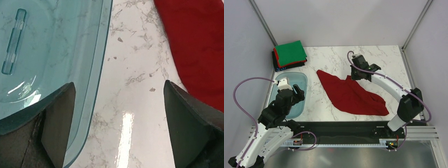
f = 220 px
fingertips → the red t-shirt at [218, 43]: 33.6 cm
